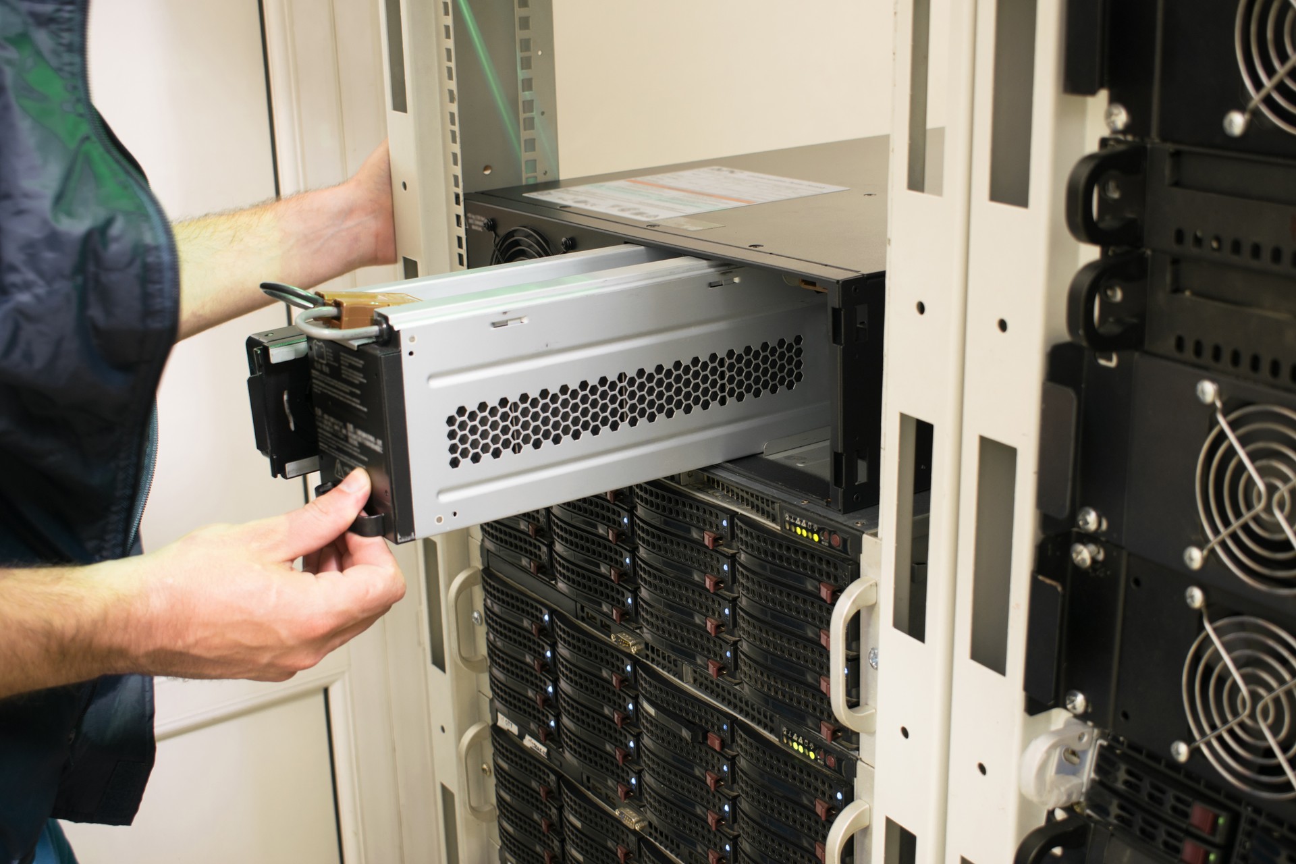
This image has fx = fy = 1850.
camera range to the white label sticker at pixel 682,193:
133.6 cm
depth at the white plastic handle at pixel 838,655:
104.0 cm
true length of the white plastic handle at pixel 838,655:
8.2 cm
